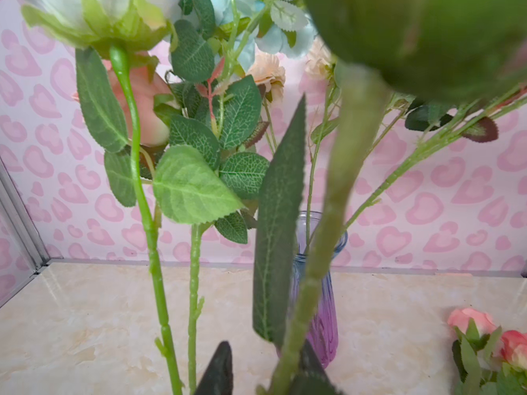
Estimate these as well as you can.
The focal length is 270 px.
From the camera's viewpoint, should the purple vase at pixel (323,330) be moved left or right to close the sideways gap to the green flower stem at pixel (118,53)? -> Left
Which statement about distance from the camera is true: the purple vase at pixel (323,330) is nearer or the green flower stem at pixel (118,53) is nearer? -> The green flower stem is nearer
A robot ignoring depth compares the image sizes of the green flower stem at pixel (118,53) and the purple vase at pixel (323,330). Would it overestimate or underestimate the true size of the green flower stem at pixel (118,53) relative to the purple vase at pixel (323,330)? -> Overestimate
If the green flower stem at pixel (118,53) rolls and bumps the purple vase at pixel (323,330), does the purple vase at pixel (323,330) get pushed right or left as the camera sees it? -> Right
